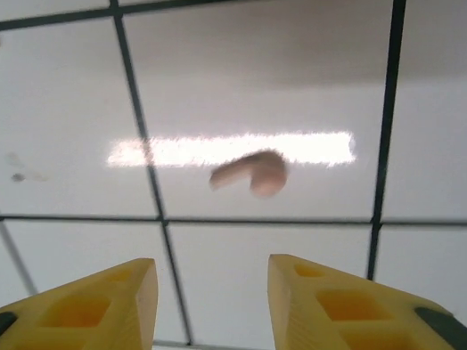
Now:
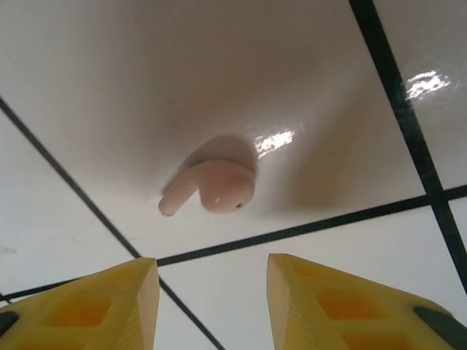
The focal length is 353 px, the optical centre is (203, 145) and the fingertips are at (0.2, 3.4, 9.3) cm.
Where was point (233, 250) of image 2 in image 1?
[235, 228]
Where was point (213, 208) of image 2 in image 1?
[255, 193]
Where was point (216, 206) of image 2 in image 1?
[258, 191]
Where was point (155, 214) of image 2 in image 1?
[203, 186]
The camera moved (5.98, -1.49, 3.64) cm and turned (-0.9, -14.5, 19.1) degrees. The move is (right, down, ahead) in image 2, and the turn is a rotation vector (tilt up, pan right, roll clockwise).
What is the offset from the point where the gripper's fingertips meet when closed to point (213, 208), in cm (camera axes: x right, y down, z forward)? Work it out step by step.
Match in image 1: (255, 193)
Lens distortion: small
Without the rotation = (255, 193) rotated by (0.9, 14.5, -19.1) degrees = (364, 154)
Parallax in x = 364 - 213 = 151 px
Pixels from centre = 364 - 203 = 161 px
Depth = (focal length * move right - pixels from centre * move ahead) / parallax = (353 * 5.98 - 161 * 3.64) / 151 = (2110.94 - 586.04) / 151 = 1524.9 / 151 = 10.1 cm
Right of the camera = (x - centre x) * depth / focal length = (213 - 203) * 10.1 / 353 = 0.3 cm
Down from the camera = (y - centre y) * depth / focal length = (208 - 145) * 10.1 / 353 = 1.8 cm
From the fingertips = (right, down, depth) - fingertips = (0.3, 1.8, 10.1) - (0.2, 3.4, 9.3) = (0.1, -1.6, 0.8) cm
Between the fingers? maybe
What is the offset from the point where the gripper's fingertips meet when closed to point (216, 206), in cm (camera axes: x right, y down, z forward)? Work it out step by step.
Match in image 1: (258, 191)
Lens distortion: small
Without the rotation = (258, 191) rotated by (0.9, 14.5, -19.1) degrees = (366, 151)
Parallax in x = 366 - 216 = 150 px
Pixels from centre = 366 - 203 = 163 px
Depth = (focal length * move right - pixels from centre * move ahead) / parallax = (353 * 5.98 - 163 * 3.64) / 150 = (2110.94 - 593.32) / 150 = 1517.62 / 150 = 10.1 cm
Right of the camera = (x - centre x) * depth / focal length = (216 - 203) * 10.1 / 353 = 0.4 cm
Down from the camera = (y - centre y) * depth / focal length = (206 - 145) * 10.1 / 353 = 1.7 cm
From the fingertips = (right, down, depth) - fingertips = (0.4, 1.7, 10.1) - (0.2, 3.4, 9.3) = (0.2, -1.7, 0.8) cm
Between the fingers? maybe
